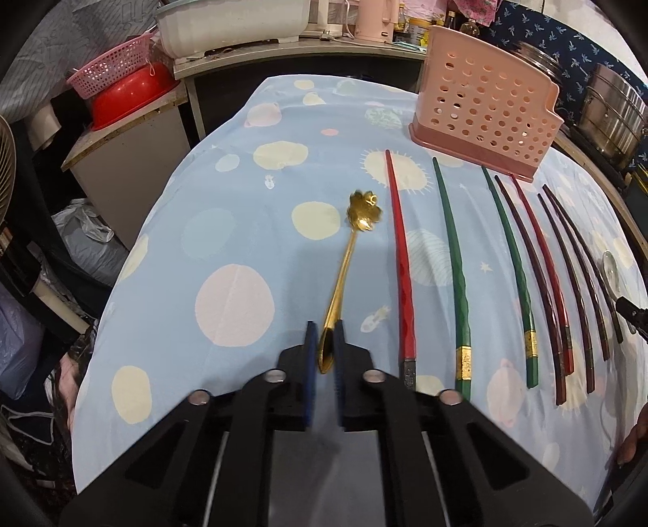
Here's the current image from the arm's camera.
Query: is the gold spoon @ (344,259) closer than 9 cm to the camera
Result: no
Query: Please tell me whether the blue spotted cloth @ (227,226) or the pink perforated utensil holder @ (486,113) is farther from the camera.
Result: the pink perforated utensil holder
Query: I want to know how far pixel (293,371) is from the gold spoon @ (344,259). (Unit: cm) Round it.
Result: around 9 cm
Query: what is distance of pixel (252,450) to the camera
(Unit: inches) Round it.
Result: around 2 in
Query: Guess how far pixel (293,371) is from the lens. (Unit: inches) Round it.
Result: around 3 in
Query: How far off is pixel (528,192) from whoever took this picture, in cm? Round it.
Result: around 22 cm
